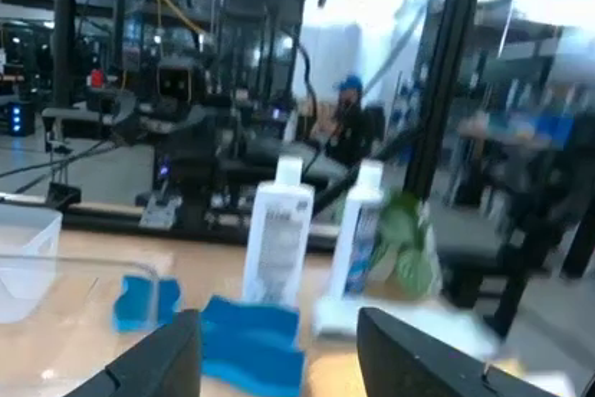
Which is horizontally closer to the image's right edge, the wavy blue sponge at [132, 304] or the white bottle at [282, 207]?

the white bottle

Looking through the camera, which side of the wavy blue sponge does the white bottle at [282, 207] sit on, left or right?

right

